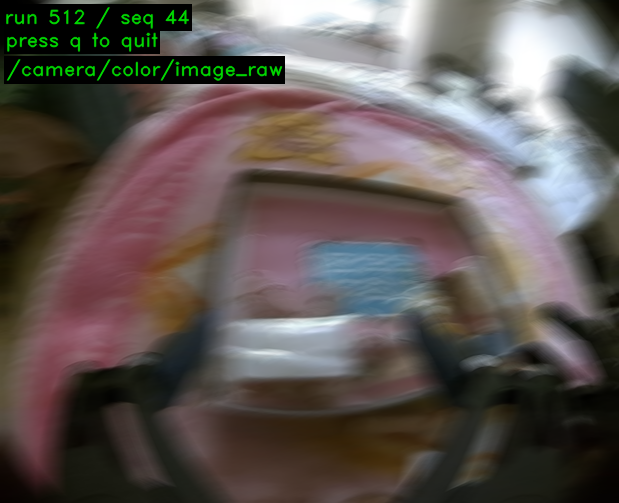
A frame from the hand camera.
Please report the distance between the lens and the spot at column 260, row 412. 0.108 m
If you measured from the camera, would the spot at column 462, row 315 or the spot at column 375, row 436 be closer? the spot at column 375, row 436
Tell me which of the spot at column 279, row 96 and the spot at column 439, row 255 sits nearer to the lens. the spot at column 439, row 255
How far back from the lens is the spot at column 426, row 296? 0.206 m
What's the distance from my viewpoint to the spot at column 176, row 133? 0.331 m
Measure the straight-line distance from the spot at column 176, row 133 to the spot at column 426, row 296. 0.437 m
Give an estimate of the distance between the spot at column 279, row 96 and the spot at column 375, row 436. 0.600 m
